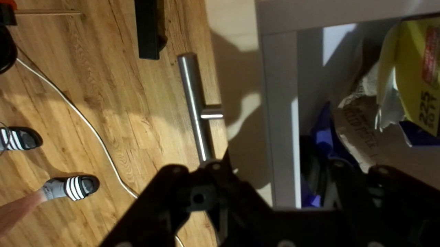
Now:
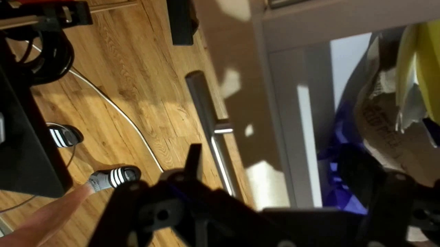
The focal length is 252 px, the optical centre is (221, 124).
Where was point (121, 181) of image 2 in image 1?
[77, 190]
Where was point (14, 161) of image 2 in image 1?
out of view
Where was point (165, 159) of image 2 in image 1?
[125, 170]
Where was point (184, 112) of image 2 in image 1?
[148, 125]
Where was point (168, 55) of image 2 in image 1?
[136, 67]
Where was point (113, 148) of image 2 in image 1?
[73, 155]
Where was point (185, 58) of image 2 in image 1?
[151, 72]
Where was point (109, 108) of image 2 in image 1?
[72, 113]
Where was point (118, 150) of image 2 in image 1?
[77, 158]
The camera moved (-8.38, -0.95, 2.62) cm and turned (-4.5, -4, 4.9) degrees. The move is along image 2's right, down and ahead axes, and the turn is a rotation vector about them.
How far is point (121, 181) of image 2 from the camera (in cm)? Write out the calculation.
Same point in image 1: (77, 190)
Lens distortion: small
Without the rotation = (77, 190) rotated by (4.5, 4, -4.9) degrees = (107, 178)
Shift in x = 107 - 121 = -14 px
Pixels from centre = 107 - 221 = -114 px
Depth = (focal length * move right - pixels from centre * move ahead) / shift = (252 * (-8.38) - (-114) * 2.62) / (-14) = (-2111.76 - (-298.68)) / (-14) = -1813.08 / (-14) = 129.5 cm
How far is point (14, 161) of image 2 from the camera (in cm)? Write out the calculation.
Same point in image 1: out of view, so can't triangulate
Estimated depth ≈ 26.4 cm
